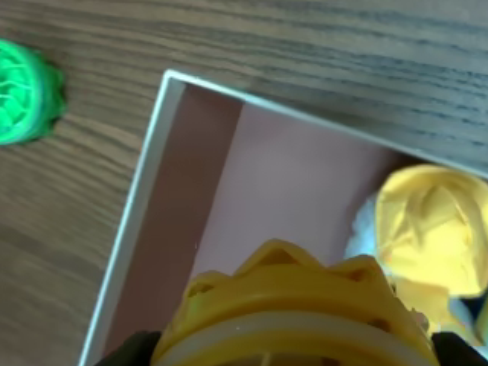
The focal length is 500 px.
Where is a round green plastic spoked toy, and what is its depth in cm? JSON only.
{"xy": [5, 84], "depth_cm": 24.1}
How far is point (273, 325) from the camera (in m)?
0.069
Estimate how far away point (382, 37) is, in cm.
23.3
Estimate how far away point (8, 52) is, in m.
0.239
